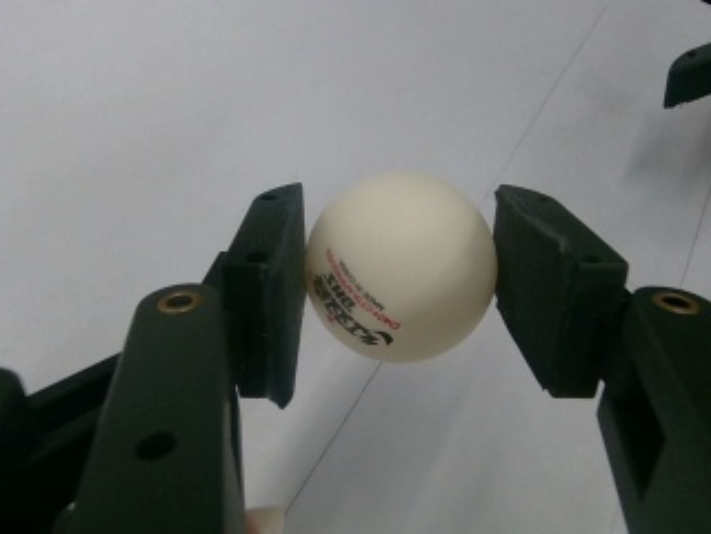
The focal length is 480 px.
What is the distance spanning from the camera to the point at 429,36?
260 mm

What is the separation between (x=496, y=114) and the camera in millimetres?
239

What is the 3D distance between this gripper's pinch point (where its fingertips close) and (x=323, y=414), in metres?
0.075

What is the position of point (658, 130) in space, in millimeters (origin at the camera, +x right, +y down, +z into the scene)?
(163, -73, 252)

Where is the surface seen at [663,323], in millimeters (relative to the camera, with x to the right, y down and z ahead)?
(46, 9, 71)

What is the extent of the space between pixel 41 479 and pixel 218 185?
0.472ft

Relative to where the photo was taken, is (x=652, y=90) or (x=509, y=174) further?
(x=652, y=90)

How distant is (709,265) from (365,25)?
206 millimetres

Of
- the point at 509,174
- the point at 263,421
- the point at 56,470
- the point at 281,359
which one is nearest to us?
the point at 56,470

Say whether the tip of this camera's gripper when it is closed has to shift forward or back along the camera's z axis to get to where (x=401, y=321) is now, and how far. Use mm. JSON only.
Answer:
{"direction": "back", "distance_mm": 22}

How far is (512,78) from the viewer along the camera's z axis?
25.4 cm

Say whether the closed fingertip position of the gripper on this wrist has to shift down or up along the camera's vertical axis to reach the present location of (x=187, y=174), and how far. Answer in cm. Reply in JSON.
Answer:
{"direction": "up", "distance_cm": 3.2}

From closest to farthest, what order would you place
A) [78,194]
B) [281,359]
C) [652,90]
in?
1. [281,359]
2. [78,194]
3. [652,90]

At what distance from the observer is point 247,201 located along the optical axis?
0.632 ft

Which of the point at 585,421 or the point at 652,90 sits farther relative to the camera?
the point at 652,90

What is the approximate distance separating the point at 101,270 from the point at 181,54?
11.5 centimetres

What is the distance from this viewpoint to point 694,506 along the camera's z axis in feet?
0.177

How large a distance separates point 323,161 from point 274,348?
13.6cm

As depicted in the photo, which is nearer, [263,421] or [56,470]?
[56,470]

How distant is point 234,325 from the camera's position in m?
0.084

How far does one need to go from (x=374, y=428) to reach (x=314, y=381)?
0.025 m

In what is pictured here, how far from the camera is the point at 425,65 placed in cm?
24.8

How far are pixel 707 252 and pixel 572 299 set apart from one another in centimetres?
18.5

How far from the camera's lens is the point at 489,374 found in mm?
173

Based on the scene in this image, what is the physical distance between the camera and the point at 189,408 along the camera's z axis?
0.058 metres

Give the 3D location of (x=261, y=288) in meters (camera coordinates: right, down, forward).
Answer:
(-0.016, 0.004, 0.081)

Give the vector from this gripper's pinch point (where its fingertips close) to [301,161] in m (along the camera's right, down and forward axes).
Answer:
(-0.031, -0.040, 0.099)
